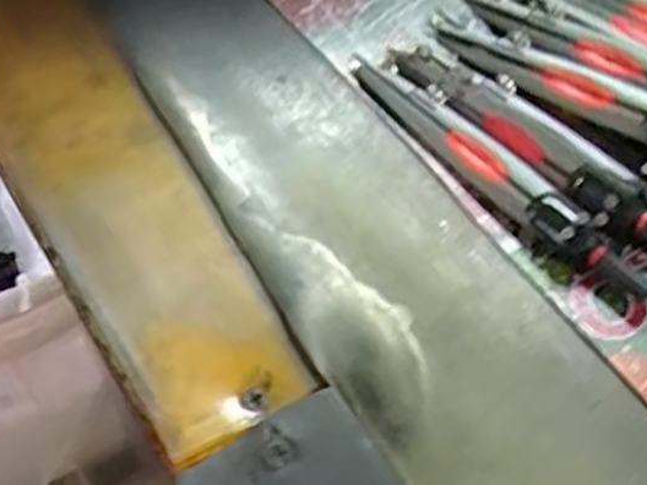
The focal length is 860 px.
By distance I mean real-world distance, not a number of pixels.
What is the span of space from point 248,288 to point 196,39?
0.365 feet

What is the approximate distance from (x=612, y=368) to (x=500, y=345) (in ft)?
0.10

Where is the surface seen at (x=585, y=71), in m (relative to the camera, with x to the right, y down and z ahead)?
(0.087, -0.057, 0.284)

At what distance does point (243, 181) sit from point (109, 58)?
8.2 centimetres

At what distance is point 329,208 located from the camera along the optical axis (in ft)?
0.88

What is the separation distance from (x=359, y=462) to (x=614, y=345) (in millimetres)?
83

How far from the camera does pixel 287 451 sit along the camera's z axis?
0.22m

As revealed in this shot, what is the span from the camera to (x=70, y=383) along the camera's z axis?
1.504ft

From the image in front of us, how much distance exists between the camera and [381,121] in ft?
0.97

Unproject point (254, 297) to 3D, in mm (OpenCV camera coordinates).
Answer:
(-20, 16, 248)

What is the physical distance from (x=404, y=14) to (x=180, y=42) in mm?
86

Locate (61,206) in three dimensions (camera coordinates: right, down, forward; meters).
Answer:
(-0.083, -0.011, 0.272)

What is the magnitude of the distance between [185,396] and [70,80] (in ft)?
0.45

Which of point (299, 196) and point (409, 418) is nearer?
point (409, 418)

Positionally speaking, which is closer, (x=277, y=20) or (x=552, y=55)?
(x=552, y=55)

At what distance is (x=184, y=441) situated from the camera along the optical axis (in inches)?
8.78

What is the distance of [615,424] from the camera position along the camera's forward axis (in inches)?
8.96

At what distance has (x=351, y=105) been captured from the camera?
11.84 inches

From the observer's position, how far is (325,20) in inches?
12.86

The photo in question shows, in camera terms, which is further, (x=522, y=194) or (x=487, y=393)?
(x=522, y=194)

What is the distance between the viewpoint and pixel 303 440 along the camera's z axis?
0.713 feet

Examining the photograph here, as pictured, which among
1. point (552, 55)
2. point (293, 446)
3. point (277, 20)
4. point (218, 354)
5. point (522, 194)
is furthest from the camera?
point (277, 20)

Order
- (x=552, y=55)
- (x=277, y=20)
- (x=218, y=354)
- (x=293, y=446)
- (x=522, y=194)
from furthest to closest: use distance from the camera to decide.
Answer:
(x=277, y=20), (x=552, y=55), (x=522, y=194), (x=218, y=354), (x=293, y=446)
